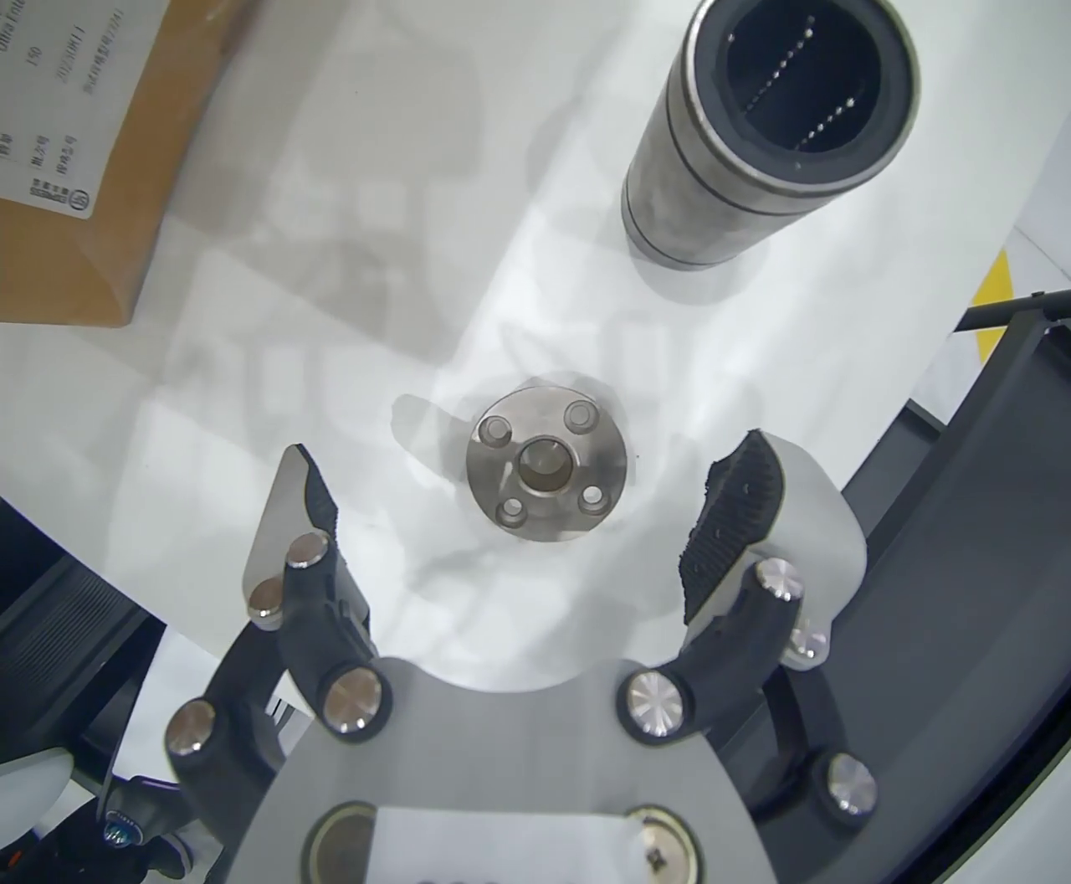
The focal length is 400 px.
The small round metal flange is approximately 6 cm in width.
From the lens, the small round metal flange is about 14 cm away.
